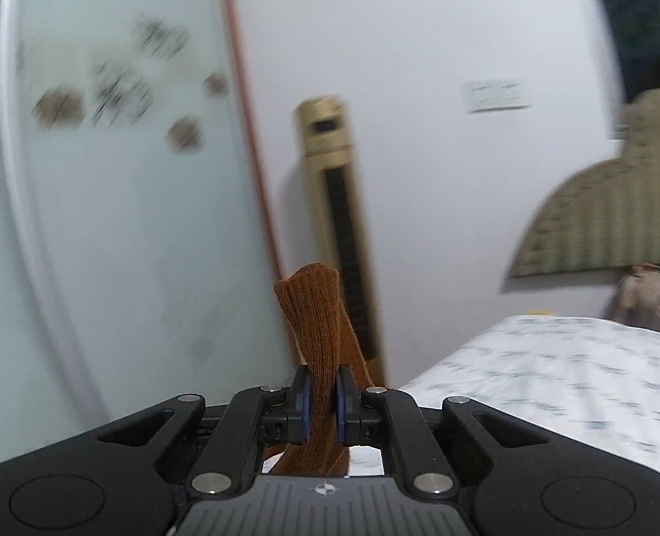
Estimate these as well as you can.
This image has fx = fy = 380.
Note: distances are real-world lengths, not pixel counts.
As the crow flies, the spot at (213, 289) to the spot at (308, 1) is 0.920 metres.
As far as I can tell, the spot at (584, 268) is 0.949 metres from the camera.
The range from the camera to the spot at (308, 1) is 0.977 metres.
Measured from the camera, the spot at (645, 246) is 0.864 metres away.
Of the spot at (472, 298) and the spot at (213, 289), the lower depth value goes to the spot at (213, 289).
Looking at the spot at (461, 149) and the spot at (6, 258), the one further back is the spot at (461, 149).
